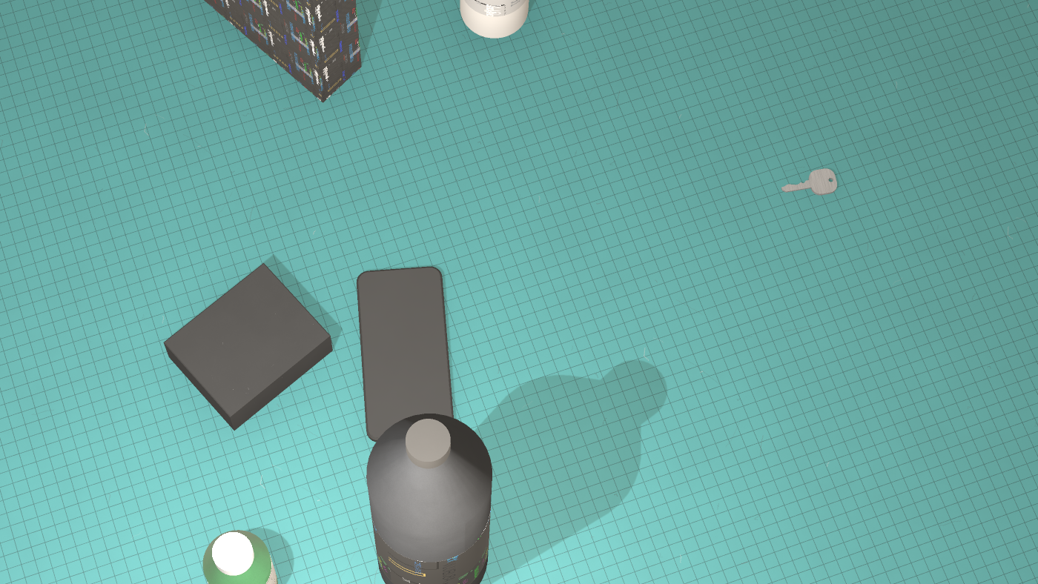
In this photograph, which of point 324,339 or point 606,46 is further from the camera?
point 606,46

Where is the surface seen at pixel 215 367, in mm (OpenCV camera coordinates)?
(-243, 61, 1758)

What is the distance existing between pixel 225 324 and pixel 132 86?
0.830 ft

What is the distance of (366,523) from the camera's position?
175.4 cm

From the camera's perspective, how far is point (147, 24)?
1909 mm

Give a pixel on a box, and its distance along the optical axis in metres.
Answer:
(248, 346), 1.765 metres

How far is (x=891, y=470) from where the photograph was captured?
1.781 m

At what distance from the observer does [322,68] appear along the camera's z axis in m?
1.833

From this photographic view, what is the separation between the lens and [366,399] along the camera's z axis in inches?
70.19

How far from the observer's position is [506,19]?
1.885 m

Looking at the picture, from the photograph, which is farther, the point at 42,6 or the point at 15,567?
the point at 42,6

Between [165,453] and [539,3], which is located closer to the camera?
[165,453]

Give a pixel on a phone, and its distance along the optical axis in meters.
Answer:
[402,346], 1.800 meters

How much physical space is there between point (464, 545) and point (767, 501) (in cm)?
31.1

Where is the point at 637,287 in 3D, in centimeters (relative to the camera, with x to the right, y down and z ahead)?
(9.9, -0.4, 183.3)

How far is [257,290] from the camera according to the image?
1782 mm

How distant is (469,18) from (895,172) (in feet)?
1.278

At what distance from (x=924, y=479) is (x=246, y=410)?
552 millimetres

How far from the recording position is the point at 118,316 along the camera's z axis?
181.2 cm
